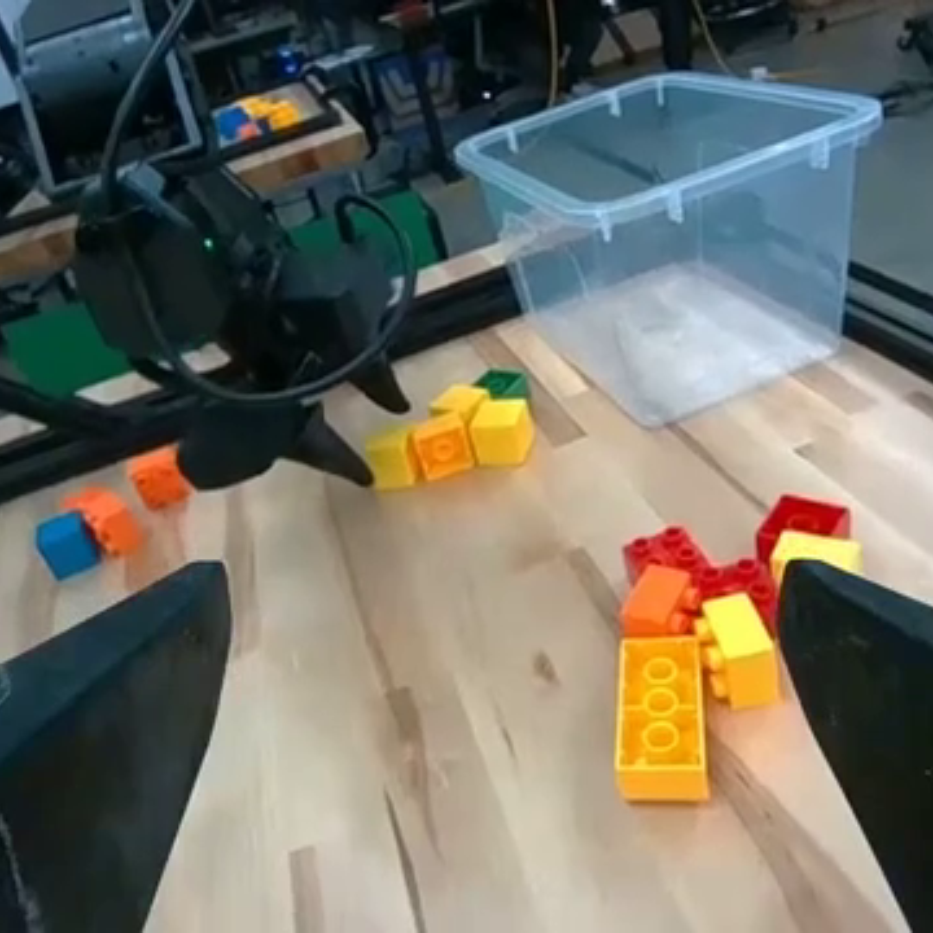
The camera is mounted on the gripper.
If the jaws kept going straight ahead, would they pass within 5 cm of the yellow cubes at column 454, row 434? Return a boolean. false
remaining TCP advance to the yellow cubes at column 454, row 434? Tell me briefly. 40.4 cm in the pointing direction.
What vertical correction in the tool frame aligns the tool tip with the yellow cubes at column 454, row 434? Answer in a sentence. It's 11.3 cm down.
